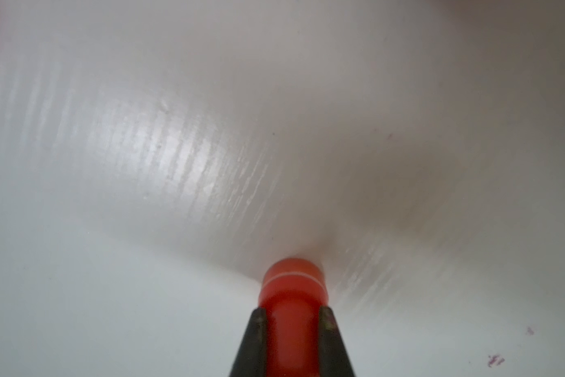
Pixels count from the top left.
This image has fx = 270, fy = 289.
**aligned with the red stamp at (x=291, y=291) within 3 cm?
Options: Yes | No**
Yes

